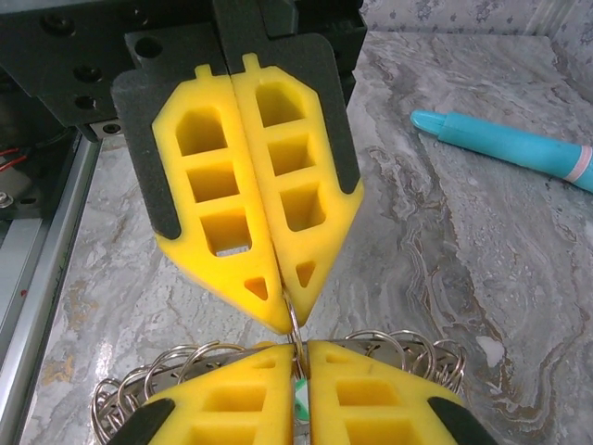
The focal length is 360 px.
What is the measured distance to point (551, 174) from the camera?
0.372 meters

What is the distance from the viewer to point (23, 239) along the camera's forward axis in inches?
10.85

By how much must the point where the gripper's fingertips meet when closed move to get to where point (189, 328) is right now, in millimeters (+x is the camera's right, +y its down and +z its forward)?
(-73, 35, 148)

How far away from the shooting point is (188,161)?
0.266ft

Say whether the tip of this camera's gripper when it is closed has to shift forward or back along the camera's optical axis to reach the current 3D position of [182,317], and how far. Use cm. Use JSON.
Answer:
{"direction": "forward", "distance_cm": 15.2}

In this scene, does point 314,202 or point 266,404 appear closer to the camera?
point 266,404

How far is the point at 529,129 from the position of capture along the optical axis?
44.2cm

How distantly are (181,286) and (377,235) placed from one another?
0.163 metres

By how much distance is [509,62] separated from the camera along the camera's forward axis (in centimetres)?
56.1

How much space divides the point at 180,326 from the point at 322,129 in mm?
198

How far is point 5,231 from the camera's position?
0.917 ft

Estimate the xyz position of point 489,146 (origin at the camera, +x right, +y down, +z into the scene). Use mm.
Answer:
(201, -80, 376)

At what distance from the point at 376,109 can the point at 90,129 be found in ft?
1.224

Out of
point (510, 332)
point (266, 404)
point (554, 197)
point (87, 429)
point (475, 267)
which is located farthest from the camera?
point (554, 197)

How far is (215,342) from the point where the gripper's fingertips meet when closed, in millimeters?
157

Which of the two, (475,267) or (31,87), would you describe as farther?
(475,267)

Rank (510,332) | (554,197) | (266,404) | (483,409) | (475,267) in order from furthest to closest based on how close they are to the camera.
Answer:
(554,197) → (475,267) → (510,332) → (483,409) → (266,404)

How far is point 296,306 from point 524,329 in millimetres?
249

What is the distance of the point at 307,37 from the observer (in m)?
0.087

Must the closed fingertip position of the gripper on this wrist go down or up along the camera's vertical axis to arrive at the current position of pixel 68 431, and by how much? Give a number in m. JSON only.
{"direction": "down", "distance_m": 0.079}

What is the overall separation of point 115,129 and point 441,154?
34.9 centimetres

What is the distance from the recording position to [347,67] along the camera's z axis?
0.130m

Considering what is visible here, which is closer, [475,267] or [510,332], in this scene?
[510,332]

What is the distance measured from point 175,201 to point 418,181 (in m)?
0.316

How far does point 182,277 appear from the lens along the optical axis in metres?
0.265

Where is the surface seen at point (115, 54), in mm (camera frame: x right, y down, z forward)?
(-47, -43, 92)

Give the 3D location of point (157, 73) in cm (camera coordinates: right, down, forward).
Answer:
(-3.2, -3.4, 8.2)
